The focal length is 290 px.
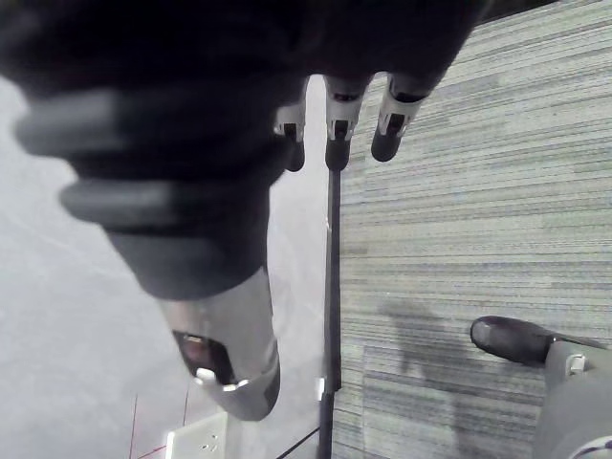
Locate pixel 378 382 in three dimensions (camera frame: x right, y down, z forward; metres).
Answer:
(0.171, 0.302, 0.611)

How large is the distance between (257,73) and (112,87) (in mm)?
20

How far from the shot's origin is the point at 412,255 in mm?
637

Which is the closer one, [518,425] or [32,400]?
[32,400]

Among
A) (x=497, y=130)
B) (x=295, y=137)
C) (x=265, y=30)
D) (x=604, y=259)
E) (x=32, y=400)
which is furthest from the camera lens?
(x=497, y=130)

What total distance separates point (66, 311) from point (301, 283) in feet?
1.235

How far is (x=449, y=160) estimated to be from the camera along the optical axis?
0.638 metres

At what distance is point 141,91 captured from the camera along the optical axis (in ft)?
0.125

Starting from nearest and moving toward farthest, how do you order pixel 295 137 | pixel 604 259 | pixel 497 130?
1. pixel 295 137
2. pixel 604 259
3. pixel 497 130

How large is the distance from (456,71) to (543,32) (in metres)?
0.177

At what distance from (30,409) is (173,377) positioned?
0.120m

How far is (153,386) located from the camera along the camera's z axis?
284 millimetres

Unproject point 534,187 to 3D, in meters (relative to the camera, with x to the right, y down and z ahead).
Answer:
(0.448, -0.099, 0.543)

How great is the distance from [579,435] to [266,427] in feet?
1.233

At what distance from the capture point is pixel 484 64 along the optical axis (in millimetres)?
652

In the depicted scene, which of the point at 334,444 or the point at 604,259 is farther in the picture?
the point at 334,444

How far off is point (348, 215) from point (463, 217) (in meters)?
0.253

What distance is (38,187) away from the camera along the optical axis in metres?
0.221

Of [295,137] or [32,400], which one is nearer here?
[295,137]

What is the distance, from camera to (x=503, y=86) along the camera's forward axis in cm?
62.6

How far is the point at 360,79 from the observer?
70 mm

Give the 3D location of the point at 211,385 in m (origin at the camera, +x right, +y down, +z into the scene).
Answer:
(-0.021, 0.036, 0.070)

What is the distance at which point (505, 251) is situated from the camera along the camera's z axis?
1.786ft
